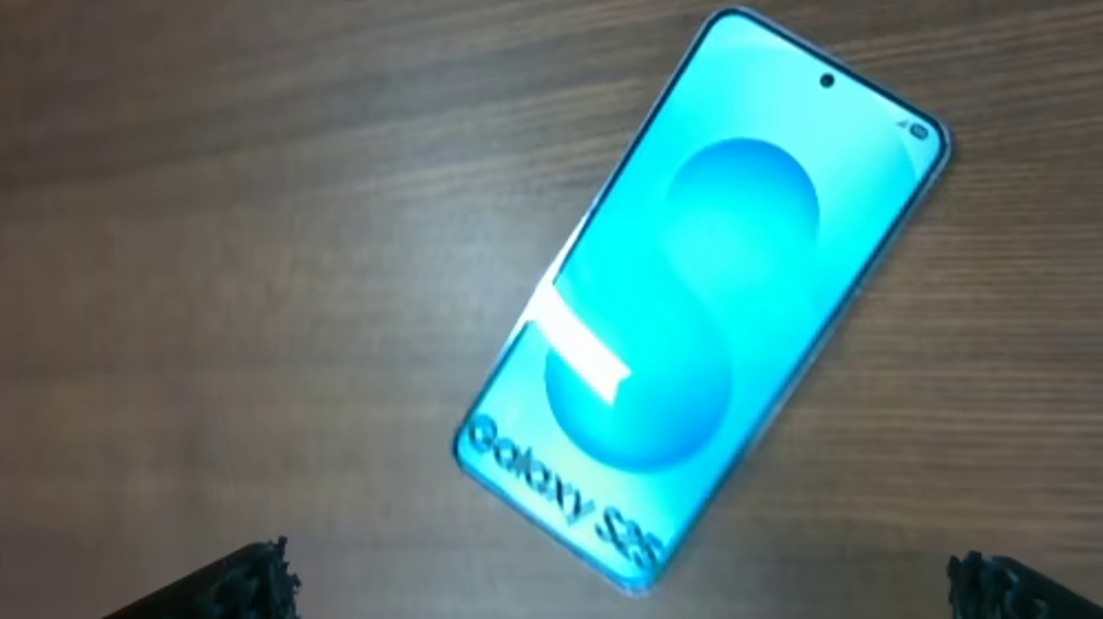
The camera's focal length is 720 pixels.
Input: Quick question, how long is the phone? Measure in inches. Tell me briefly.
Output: Maybe 5.8 in.
